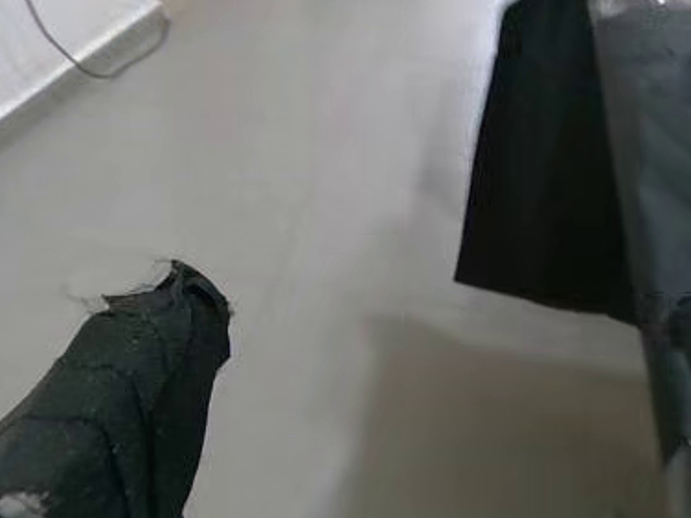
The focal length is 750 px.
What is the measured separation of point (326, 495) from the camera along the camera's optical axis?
3.146 feet

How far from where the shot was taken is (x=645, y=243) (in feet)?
0.895

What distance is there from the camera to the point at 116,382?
0.248ft

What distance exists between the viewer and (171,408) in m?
0.085

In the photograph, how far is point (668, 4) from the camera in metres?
0.491

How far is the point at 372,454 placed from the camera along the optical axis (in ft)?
3.303

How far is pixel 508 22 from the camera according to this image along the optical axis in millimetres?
784

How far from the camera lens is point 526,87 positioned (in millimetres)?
800

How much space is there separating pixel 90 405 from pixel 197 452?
0.91 inches

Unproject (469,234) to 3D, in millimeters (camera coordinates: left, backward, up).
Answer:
(-169, -1009, 34)

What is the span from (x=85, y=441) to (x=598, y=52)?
44.1 cm

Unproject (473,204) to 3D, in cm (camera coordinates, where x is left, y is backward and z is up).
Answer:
(-16.7, -97.1, 7.1)

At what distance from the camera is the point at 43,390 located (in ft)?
0.249

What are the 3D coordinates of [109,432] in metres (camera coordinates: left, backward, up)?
(0.021, -0.072, -0.016)
